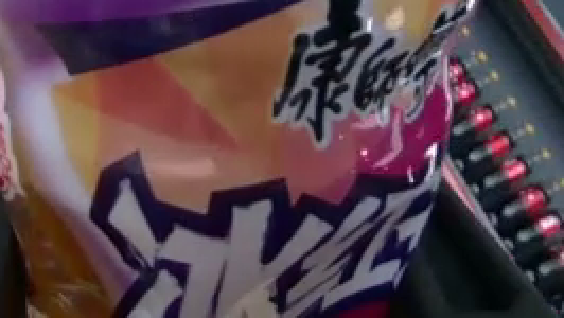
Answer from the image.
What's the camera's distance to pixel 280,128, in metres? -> Roughly 0.068 m
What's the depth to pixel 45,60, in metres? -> Roughly 0.064 m
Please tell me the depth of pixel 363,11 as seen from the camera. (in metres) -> Roughly 0.065 m
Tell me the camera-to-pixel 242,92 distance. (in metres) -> Roughly 0.065 m
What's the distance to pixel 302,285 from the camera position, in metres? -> Roughly 0.081 m
